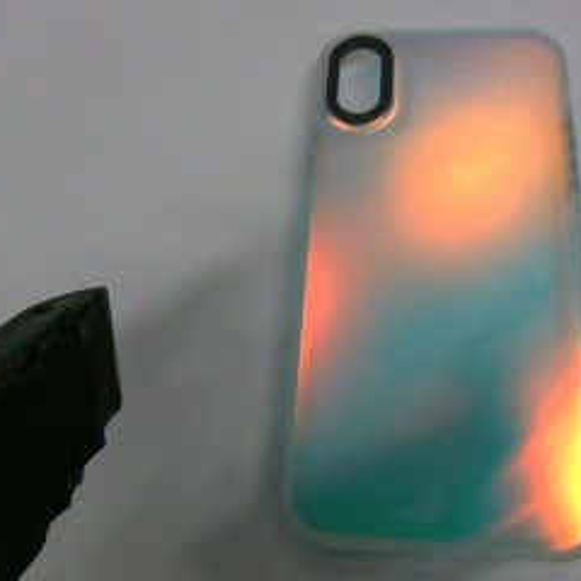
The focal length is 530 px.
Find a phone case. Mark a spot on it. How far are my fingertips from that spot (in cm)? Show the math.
Where the fingertips would meet: at (374, 321), depth ≈ 11.2 cm
Phone case: at (441, 451), depth ≈ 13.1 cm
Ahead = object depth − fingertip depth = 13.1 − 11.2 = 1.9 cm
Right of the fingertips ≈ 1.9 cm
Down from the fingertips ≈ 3.4 cm
Distance = √(ahead² + right² + down²) = √(1.9² + 1.9² + 3.4²) = 4.3 cm
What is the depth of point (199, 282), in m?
0.149
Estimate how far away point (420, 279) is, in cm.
14.5
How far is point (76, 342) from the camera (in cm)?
7.6
